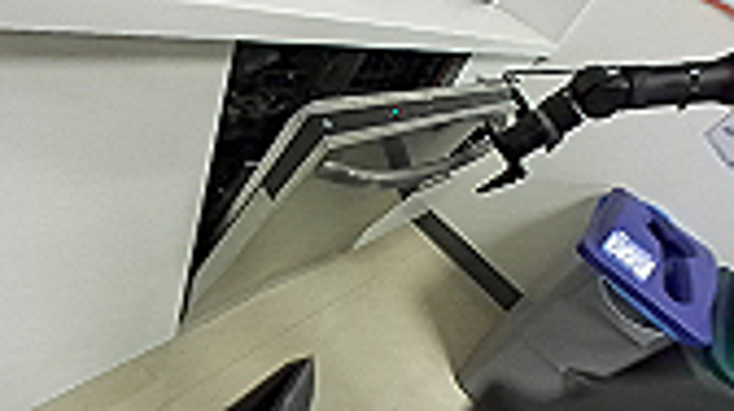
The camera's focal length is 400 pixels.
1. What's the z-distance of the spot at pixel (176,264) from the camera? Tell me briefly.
The camera is 28.8 in from the spot at pixel (176,264).
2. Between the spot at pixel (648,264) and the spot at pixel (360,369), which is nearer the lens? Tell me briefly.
The spot at pixel (648,264) is nearer the lens.
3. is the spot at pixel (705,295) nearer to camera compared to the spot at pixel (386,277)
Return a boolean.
true
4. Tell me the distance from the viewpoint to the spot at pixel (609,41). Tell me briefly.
I'd estimate 45.9 in.
